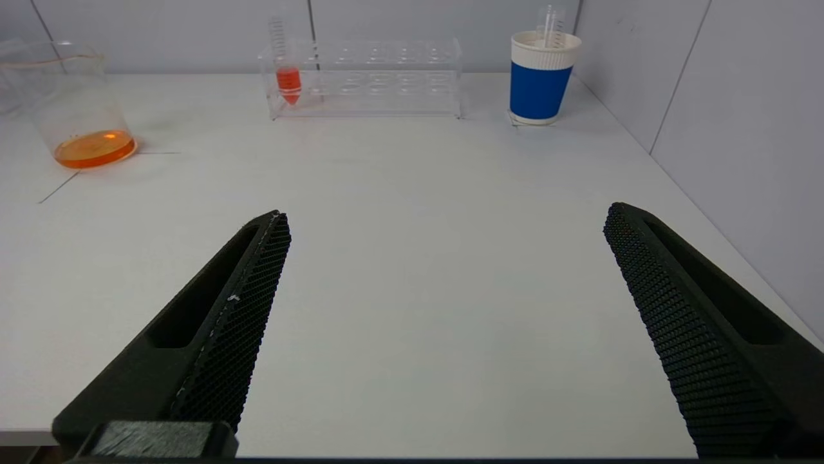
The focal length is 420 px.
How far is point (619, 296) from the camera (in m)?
0.289
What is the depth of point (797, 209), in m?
0.276
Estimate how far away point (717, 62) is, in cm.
34.4
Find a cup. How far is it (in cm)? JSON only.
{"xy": [542, 63], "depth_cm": 44.9}
